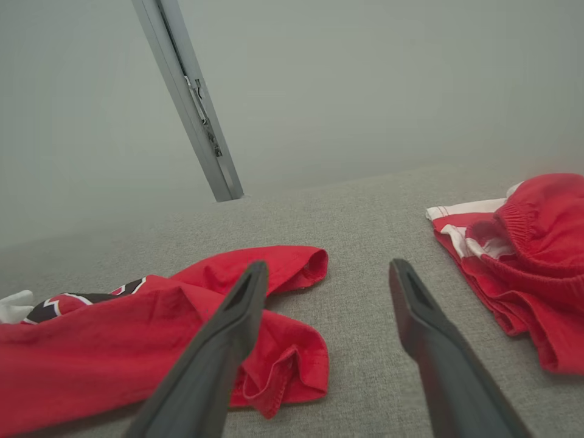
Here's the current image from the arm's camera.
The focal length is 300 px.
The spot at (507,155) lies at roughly 0.648 metres from the camera.
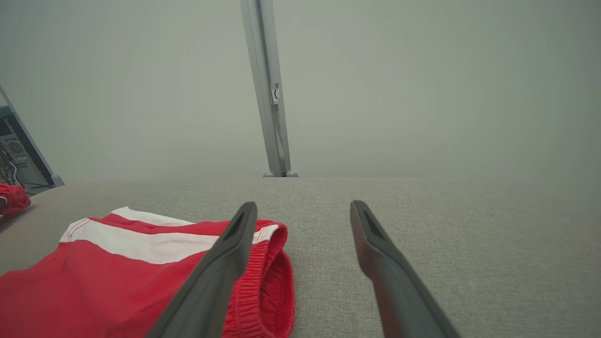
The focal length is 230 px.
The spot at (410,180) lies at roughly 0.401 metres from the camera.
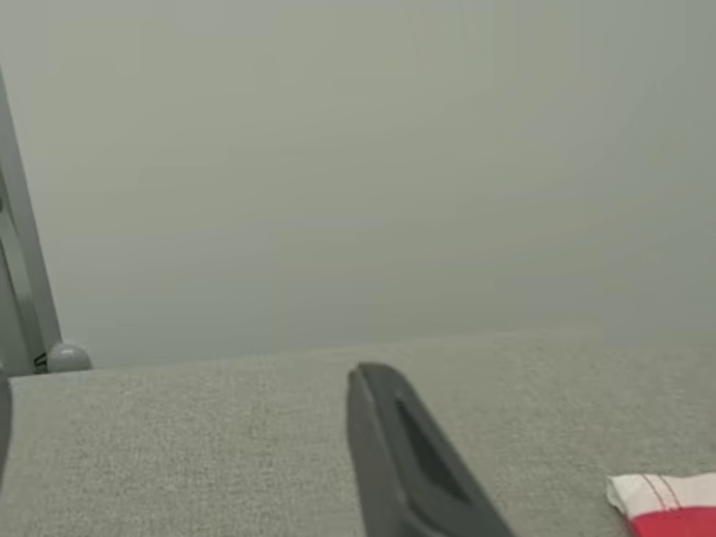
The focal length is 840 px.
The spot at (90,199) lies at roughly 0.687 metres from the camera.
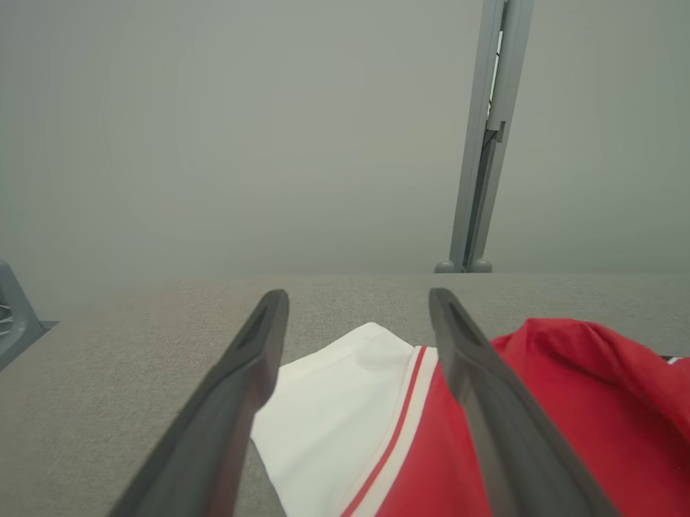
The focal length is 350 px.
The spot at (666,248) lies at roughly 0.671 metres from the camera.
